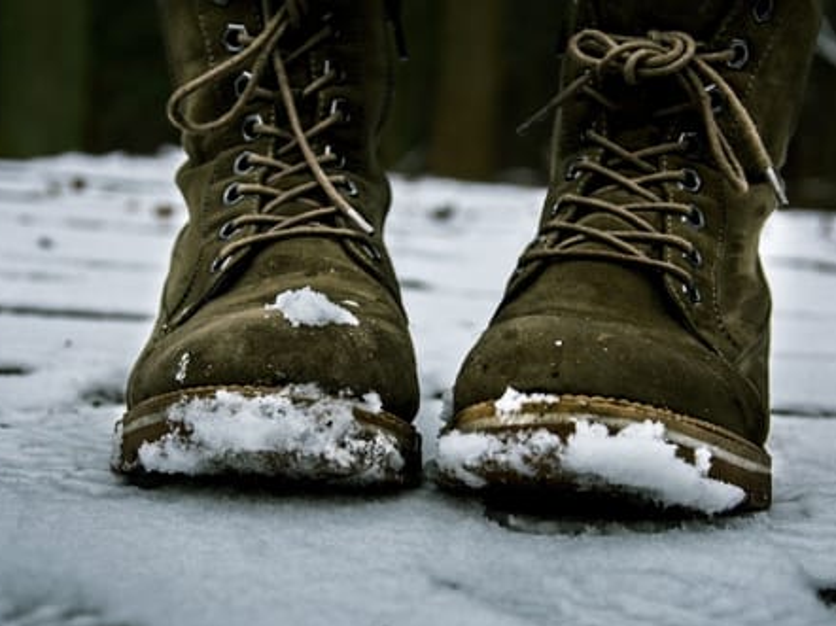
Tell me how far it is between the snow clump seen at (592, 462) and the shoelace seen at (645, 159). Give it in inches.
5.7
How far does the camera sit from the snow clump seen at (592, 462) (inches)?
20.8
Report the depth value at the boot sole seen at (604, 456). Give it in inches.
20.8
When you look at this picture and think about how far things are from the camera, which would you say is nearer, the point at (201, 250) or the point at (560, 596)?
point at (560, 596)
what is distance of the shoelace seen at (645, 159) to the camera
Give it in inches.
24.3
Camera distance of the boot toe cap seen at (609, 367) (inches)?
21.6
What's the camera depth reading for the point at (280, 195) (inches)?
24.3
